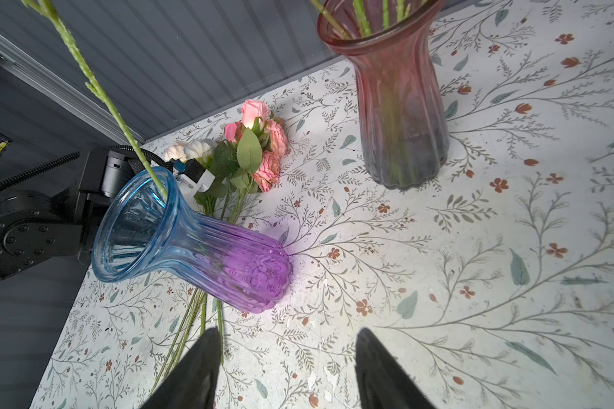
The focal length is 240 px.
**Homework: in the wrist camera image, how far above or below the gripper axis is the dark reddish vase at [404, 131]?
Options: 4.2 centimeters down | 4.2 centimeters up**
4.2 centimeters up

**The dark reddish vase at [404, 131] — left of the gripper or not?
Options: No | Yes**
No

